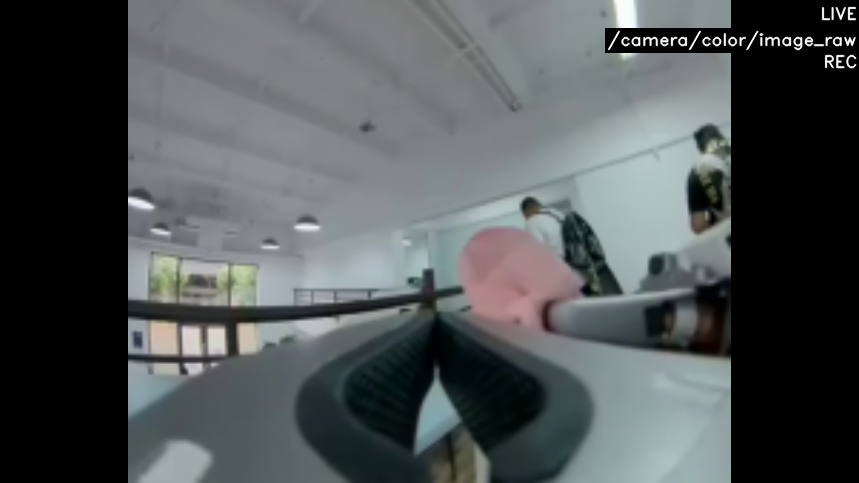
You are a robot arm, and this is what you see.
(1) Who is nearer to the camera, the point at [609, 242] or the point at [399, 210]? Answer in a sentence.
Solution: The nearer one is the point at [609, 242].
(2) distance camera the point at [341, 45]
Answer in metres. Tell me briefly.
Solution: Around 2.19 m.
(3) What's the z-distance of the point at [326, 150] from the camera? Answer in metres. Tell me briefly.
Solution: About 4.55 m.
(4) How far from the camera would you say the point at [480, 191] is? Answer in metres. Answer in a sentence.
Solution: I'd say 3.97 m.
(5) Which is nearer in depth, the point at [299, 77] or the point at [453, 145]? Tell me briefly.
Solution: the point at [299, 77]
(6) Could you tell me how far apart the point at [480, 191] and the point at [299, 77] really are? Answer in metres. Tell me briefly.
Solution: Around 3.35 m, point to point.
